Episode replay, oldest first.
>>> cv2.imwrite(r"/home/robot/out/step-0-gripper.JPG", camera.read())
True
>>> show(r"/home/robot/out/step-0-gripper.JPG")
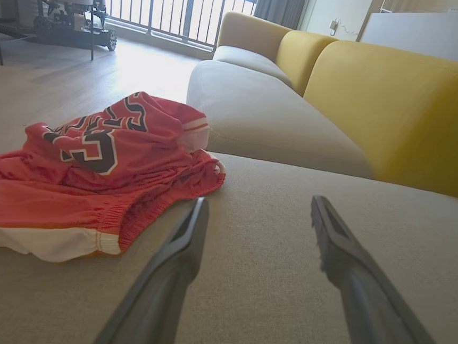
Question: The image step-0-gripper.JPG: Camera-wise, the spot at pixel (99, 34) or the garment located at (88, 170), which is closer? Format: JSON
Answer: {"answer": "garment located at (88, 170)"}

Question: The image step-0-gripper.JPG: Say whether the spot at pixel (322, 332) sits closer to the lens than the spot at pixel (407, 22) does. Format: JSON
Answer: {"answer": true}

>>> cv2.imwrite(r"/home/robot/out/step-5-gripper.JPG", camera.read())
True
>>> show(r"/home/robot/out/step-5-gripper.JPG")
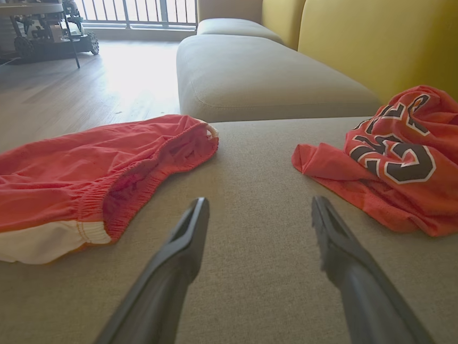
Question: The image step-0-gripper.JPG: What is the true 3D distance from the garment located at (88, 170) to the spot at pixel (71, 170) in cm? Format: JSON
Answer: {"answer_cm": 1.8}

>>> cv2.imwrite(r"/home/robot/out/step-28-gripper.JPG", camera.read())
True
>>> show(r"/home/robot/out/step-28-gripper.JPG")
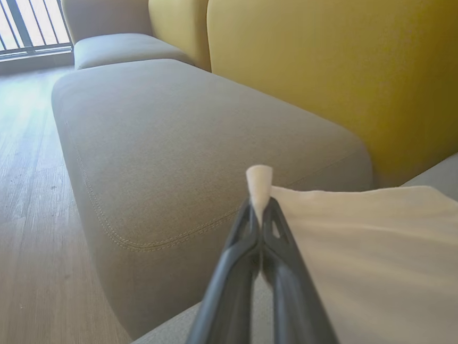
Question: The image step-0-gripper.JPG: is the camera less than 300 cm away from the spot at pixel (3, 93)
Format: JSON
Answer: {"answer": true}

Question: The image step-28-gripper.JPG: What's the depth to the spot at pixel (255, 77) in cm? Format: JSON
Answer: {"answer_cm": 99.1}

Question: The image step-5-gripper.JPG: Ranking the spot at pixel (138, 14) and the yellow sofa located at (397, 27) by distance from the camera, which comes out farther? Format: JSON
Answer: {"answer": "spot at pixel (138, 14)"}

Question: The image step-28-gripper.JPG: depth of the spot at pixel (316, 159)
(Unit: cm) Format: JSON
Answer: {"answer_cm": 47.4}

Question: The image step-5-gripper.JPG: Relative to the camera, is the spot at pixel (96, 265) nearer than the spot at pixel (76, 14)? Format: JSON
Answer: {"answer": true}

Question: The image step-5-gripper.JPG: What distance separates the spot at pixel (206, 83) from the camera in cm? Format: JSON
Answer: {"answer_cm": 72.9}

